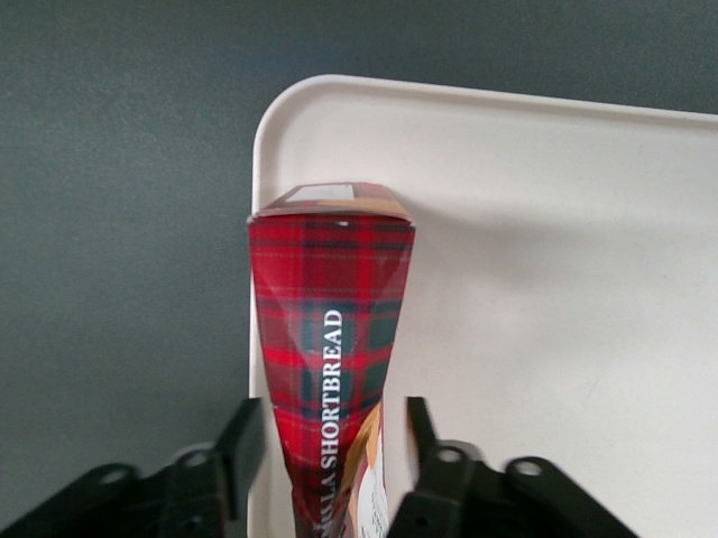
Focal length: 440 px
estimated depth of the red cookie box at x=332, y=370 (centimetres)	11
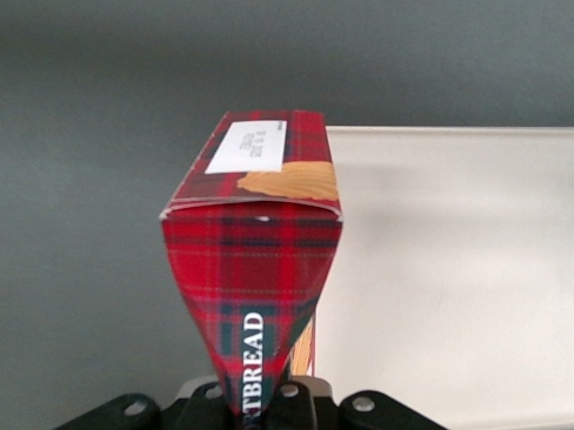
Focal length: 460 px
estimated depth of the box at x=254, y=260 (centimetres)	10
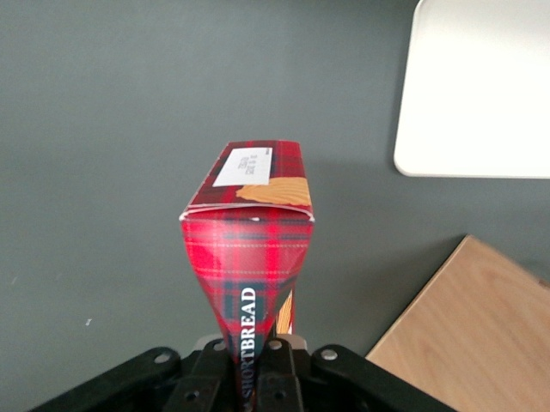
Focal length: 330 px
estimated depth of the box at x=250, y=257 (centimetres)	10
